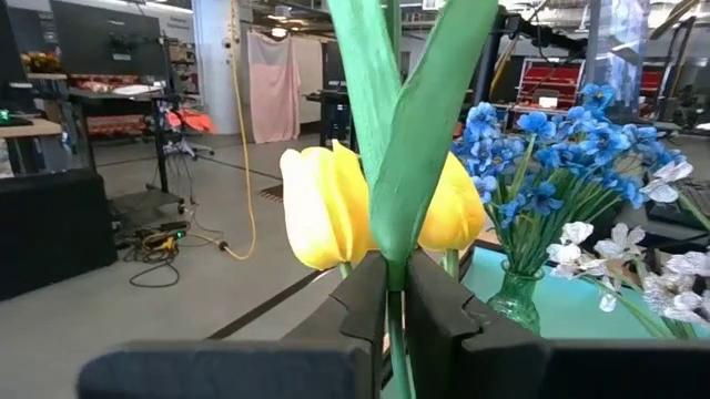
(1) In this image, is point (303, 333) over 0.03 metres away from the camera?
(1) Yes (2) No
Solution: 1
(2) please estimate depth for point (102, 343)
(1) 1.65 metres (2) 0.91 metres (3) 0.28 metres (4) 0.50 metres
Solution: 1
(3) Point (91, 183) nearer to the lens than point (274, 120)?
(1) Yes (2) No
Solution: 1
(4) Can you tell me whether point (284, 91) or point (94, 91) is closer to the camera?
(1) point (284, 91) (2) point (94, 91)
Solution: 2
